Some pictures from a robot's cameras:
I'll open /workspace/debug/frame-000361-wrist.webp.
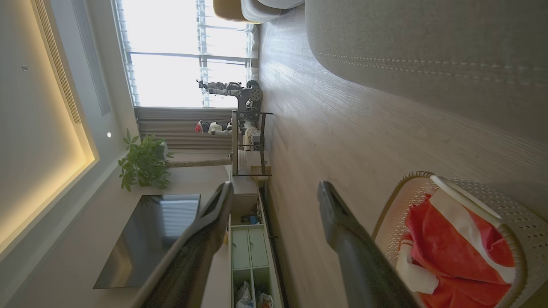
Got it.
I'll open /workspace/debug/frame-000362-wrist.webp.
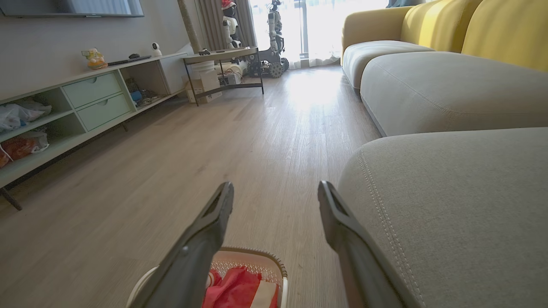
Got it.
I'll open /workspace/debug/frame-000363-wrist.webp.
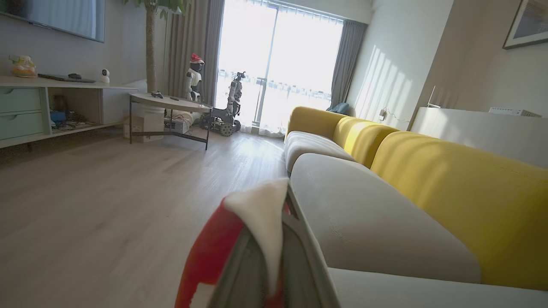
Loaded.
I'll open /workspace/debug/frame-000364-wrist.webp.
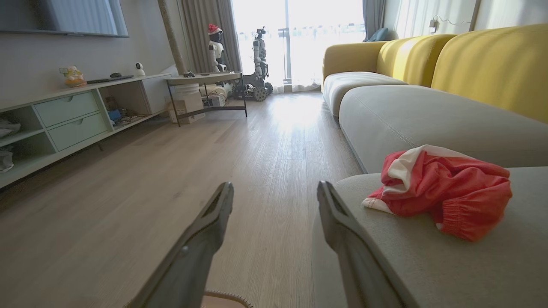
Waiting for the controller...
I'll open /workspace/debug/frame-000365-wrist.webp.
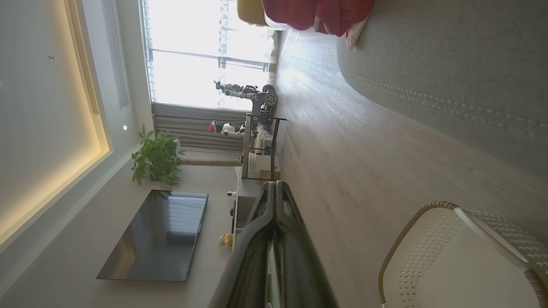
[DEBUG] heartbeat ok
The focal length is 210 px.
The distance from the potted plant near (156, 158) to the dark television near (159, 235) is one hundred fifty-seven centimetres.
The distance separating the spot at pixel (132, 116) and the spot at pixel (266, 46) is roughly two hundred seventy-five centimetres.
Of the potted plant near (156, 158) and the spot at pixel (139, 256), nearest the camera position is the spot at pixel (139, 256).
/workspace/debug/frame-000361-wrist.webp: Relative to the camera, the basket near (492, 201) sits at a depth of thirty-three centimetres.
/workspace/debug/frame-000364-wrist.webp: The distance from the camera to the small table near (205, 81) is two hundred one centimetres.
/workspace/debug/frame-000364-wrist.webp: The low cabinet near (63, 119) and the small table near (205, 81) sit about one hundred nine centimetres from each other.
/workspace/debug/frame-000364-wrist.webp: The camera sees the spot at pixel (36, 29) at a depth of one hundred thirty-seven centimetres.
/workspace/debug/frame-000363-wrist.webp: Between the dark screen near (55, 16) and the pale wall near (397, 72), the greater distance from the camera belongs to the pale wall.
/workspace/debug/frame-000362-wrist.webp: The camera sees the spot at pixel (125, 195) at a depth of one hundred two centimetres.
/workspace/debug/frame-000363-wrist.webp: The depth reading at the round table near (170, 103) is two hundred four centimetres.
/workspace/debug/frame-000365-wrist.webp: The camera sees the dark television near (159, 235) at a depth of two hundred thirty centimetres.
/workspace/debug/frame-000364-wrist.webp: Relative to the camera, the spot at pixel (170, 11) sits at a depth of three hundred three centimetres.
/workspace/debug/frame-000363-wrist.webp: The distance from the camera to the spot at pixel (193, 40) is three hundred forty-five centimetres.
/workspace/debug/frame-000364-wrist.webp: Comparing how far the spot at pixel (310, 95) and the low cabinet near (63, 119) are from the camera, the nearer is the low cabinet near (63, 119).
